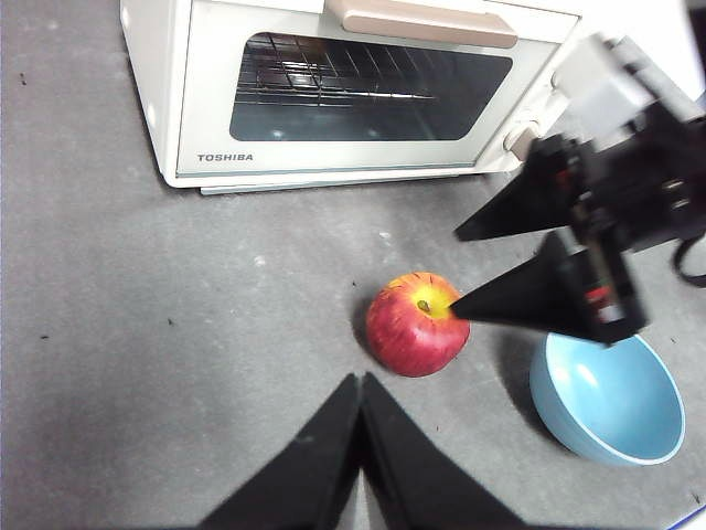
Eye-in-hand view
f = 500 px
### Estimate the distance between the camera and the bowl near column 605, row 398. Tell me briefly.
Roughly 42.3 cm.

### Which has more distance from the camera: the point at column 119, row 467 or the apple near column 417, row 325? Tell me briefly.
The apple near column 417, row 325 is further away.

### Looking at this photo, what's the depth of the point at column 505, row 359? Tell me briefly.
About 43.1 cm from the camera.

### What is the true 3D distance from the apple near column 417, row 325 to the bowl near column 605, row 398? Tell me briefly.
My estimate is 20.0 cm.

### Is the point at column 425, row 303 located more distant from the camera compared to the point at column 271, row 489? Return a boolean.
True

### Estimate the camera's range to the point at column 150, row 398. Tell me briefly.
It's 31.2 cm away.

